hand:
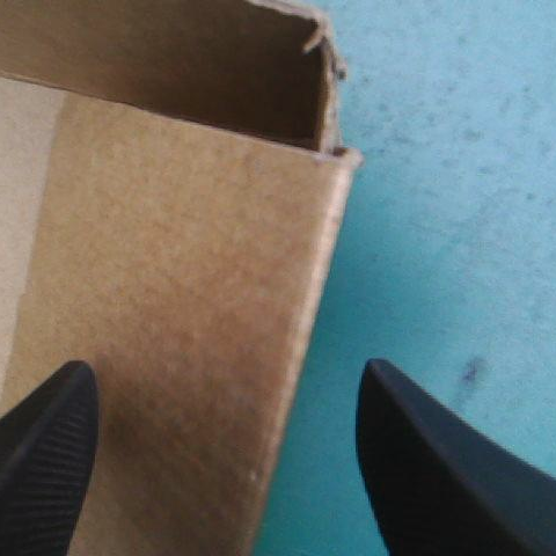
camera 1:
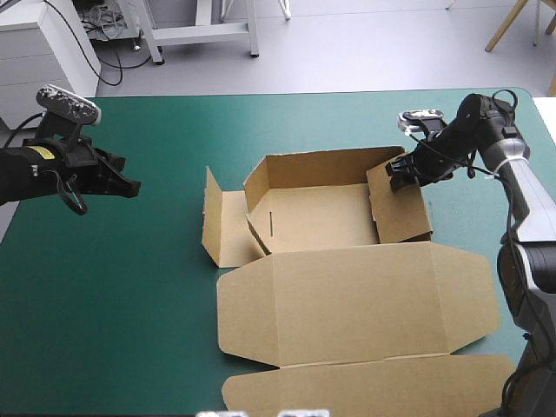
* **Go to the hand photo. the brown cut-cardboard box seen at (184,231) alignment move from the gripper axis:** 0.8 cm to the left, then 3.7 cm up
